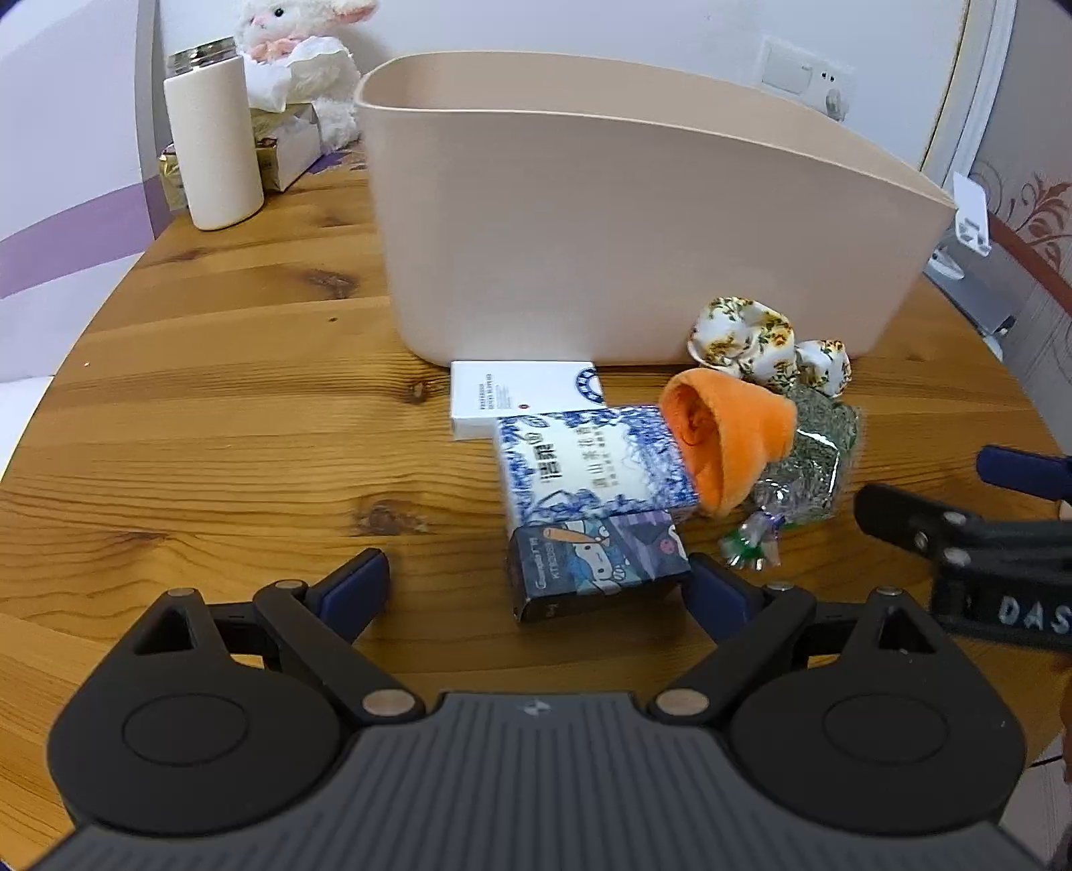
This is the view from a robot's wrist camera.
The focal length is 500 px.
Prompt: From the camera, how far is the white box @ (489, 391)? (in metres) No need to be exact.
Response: 0.19

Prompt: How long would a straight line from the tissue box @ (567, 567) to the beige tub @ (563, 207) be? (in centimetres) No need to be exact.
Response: 11

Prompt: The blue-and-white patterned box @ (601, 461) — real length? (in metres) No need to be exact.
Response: 0.06

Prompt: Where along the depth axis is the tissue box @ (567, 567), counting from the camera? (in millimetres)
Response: 140

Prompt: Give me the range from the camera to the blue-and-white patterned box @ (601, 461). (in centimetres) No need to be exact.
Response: 17

